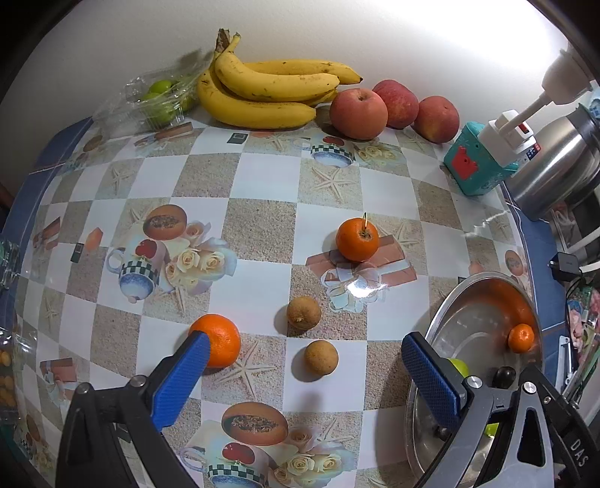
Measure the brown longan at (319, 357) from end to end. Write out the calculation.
Physical span ≈ 2.6 cm
Edges: (303, 364), (337, 351)
Span in the image = √((337 − 303)² + (364 − 351)²) = 36 px
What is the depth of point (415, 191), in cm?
23.6
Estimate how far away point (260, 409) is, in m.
0.151
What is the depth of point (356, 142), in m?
0.255
